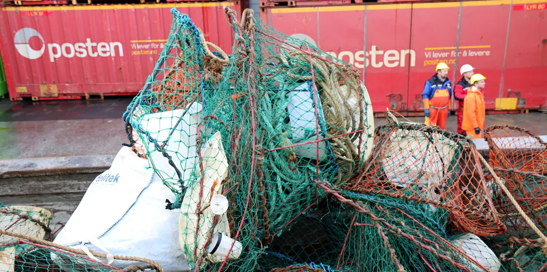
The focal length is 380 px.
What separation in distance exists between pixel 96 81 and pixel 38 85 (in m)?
1.24

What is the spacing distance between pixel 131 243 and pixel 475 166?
2.40 metres

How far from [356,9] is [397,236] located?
5317 mm

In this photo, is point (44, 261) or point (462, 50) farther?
point (462, 50)

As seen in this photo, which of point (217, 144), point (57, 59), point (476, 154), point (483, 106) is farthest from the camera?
point (57, 59)

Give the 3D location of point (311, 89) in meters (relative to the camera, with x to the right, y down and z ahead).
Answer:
(0.26, -0.32, 2.63)

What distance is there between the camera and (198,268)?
2.01 meters

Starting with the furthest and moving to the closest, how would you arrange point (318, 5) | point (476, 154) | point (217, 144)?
point (318, 5)
point (476, 154)
point (217, 144)

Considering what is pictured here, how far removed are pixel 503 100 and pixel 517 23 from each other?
1385 millimetres

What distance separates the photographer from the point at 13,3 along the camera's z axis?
25.2 feet

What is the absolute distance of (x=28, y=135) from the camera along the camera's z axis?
601 centimetres

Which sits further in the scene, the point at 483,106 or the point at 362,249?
the point at 483,106

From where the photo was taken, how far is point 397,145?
9.93 ft

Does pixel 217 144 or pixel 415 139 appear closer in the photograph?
pixel 217 144

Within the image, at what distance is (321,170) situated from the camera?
8.60ft

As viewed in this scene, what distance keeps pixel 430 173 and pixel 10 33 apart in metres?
8.62

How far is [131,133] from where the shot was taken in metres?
2.85

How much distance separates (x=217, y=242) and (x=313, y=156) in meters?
0.86

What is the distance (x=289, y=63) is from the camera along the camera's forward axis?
2891 mm

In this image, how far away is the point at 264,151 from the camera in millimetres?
2230

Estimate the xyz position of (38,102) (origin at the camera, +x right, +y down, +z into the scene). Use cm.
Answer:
(-509, -73, 832)

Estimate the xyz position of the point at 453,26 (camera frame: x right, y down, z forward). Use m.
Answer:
(3.18, -1.94, 6.80)

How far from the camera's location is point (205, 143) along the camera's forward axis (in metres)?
2.31
